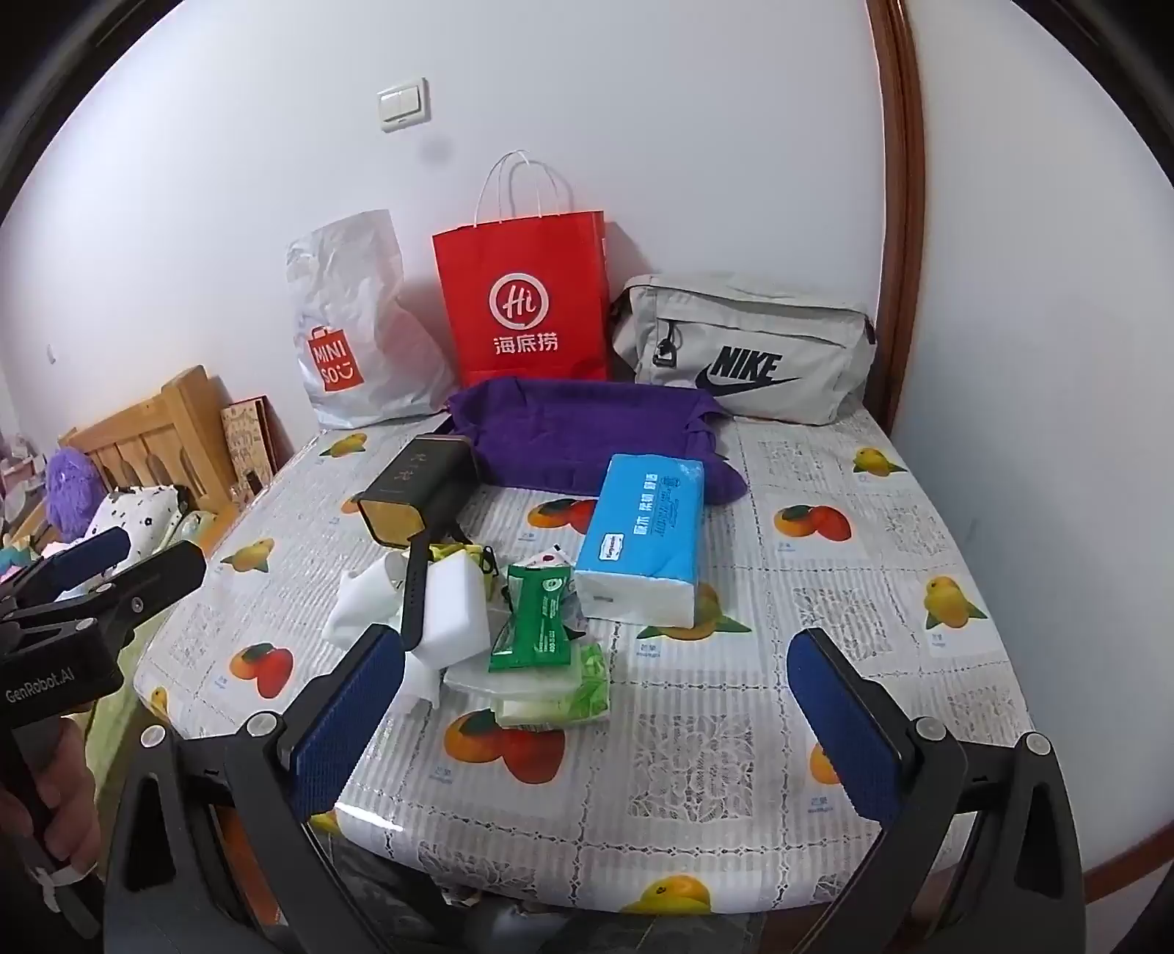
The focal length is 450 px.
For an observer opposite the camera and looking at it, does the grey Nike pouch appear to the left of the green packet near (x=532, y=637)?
yes
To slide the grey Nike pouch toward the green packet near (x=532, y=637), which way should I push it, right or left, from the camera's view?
left
